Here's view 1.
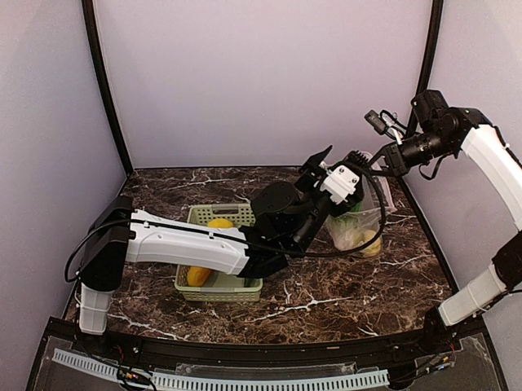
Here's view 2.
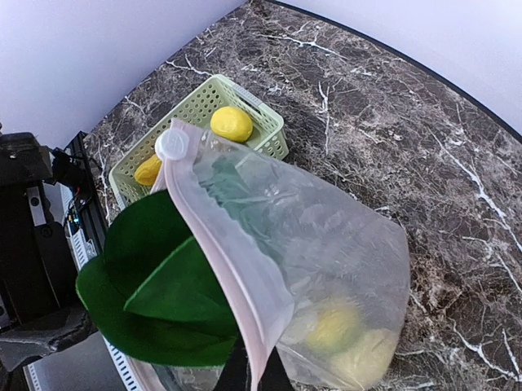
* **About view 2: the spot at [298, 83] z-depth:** 53.0 centimeters
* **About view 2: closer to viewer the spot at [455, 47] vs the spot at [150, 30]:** the spot at [455, 47]
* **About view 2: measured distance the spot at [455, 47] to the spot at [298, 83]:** 32.4 centimeters
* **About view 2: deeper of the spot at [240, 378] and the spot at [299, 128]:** the spot at [299, 128]
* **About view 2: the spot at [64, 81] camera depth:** 63.4 centimeters
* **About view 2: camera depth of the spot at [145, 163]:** 50.0 centimeters
